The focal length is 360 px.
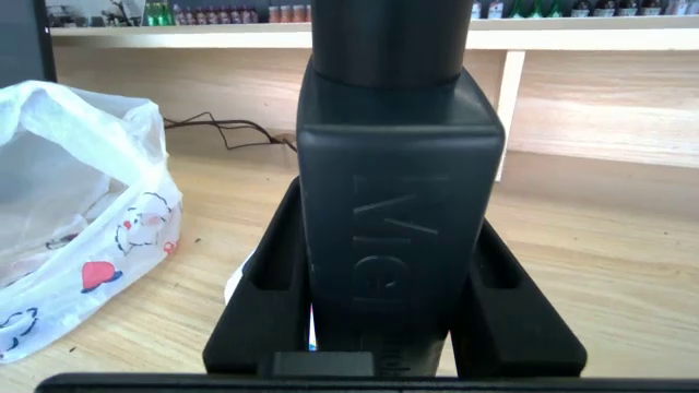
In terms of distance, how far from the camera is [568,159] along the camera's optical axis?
0.49 m

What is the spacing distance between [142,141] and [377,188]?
0.39m

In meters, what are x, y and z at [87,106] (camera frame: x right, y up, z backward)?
(-0.265, 0.094, -0.362)

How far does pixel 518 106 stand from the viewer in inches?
18.67

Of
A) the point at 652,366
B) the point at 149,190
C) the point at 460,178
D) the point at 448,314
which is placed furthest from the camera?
the point at 149,190

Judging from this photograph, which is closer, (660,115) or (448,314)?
(448,314)

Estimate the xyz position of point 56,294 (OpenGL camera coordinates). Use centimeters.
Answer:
(-22.3, -7.3, -27.1)

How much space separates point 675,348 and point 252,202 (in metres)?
0.40

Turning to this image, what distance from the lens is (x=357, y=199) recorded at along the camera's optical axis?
0.204 feet

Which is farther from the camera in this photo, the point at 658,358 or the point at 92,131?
the point at 92,131

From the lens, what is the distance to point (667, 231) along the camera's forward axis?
0.35 meters

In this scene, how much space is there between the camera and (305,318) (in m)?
0.08

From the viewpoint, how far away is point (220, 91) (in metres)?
0.63

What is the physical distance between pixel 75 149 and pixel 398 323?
16.76 inches

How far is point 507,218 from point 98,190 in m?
0.49

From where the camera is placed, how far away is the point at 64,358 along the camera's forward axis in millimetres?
257

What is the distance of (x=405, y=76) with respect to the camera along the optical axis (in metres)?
0.06

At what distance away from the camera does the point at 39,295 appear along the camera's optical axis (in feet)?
0.89

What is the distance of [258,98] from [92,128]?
0.29m

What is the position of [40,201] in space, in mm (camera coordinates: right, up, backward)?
(-356, -4, -412)

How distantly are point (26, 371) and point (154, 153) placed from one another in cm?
20.6

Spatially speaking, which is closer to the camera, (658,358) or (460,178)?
(460,178)

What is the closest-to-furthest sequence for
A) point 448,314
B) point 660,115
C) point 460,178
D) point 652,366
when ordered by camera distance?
point 460,178
point 448,314
point 652,366
point 660,115
